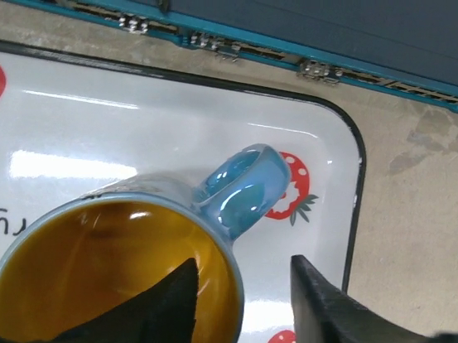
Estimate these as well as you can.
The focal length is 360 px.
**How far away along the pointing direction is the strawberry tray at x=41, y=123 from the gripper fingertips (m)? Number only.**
0.095

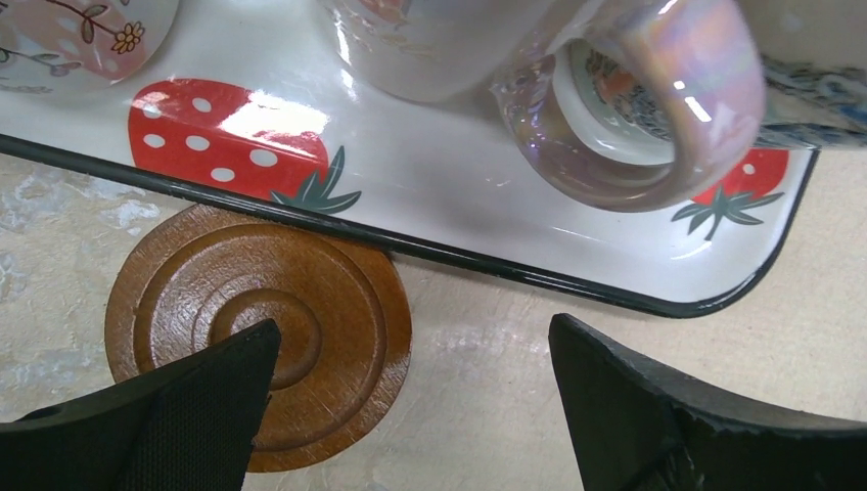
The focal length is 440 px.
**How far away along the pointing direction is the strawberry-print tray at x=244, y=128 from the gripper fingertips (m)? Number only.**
0.056

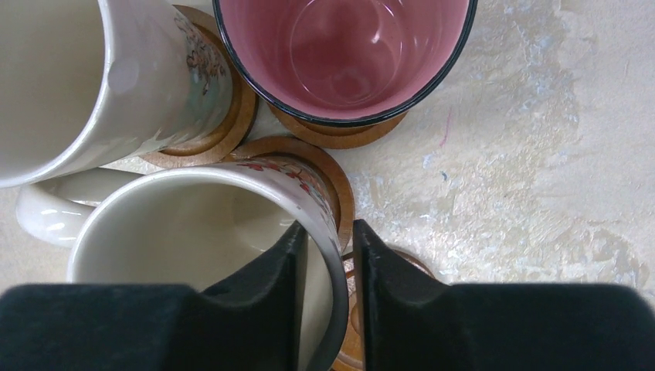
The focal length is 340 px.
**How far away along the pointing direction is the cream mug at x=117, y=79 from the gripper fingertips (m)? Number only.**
0.006

